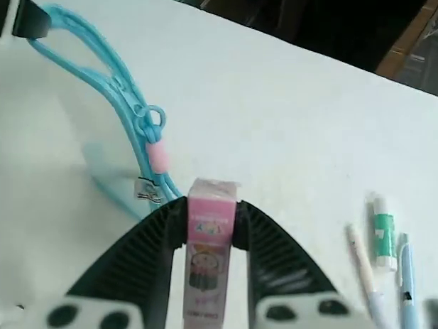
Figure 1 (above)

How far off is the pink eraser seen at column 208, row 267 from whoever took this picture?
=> The distance from the camera to the pink eraser seen at column 208, row 267 is 0.135 m.
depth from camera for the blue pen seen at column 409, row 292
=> Measured from the camera, the blue pen seen at column 409, row 292 is 0.338 m away.
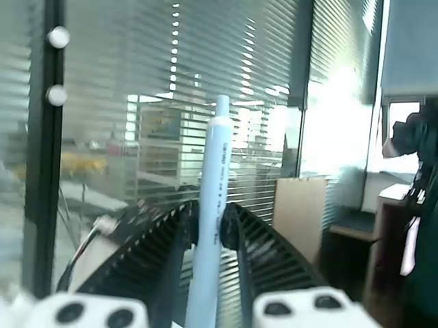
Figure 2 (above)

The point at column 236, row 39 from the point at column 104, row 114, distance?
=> As the crow flies, the point at column 236, row 39 to the point at column 104, row 114 is 0.465 m.
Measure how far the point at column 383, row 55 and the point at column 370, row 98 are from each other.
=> The point at column 370, row 98 lies at a distance from the point at column 383, row 55 of about 0.294 m.
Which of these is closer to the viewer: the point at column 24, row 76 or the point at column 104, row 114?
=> Of the point at column 24, row 76 and the point at column 104, row 114, the shallower in depth is the point at column 24, row 76.
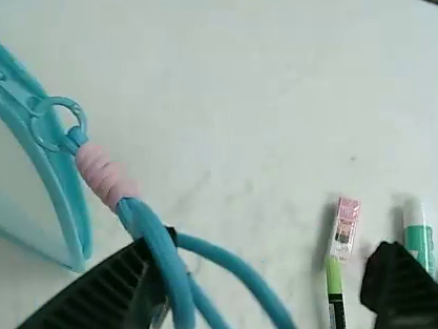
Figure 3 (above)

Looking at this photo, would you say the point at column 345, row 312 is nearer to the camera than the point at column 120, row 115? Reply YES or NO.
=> YES
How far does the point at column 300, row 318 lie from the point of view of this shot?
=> The camera's distance to the point at column 300, row 318 comes out to 0.345 m.
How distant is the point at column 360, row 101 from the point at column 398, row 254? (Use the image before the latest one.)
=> The straight-line distance between the point at column 398, row 254 and the point at column 360, row 101 is 0.864 m.
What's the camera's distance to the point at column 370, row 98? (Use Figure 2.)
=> The point at column 370, row 98 lies at roughly 1.787 m from the camera.
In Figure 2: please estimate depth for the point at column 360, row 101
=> The range from the camera to the point at column 360, row 101 is 1.674 m.
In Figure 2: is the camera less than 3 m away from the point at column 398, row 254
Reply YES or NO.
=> YES
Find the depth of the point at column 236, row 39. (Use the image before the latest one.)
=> The point at column 236, row 39 sits 0.915 m from the camera.
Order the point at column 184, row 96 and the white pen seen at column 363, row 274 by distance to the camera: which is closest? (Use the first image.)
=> Of the point at column 184, row 96 and the white pen seen at column 363, row 274, the camera is closer to the white pen seen at column 363, row 274.
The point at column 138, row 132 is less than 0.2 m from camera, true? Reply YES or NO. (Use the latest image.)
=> NO
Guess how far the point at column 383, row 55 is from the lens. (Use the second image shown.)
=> The camera is separated from the point at column 383, row 55 by 1.843 m.
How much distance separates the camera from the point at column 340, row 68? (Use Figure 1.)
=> The point at column 340, row 68 lies at roughly 0.495 m from the camera.
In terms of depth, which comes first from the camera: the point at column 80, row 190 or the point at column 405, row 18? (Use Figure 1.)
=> Between the point at column 80, row 190 and the point at column 405, row 18, the lens is nearest to the point at column 80, row 190.
